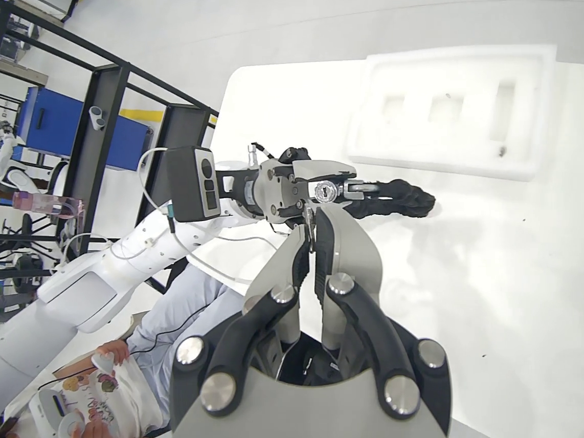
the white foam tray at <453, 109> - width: 21.2 centimeters
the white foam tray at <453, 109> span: 30.4 centimeters
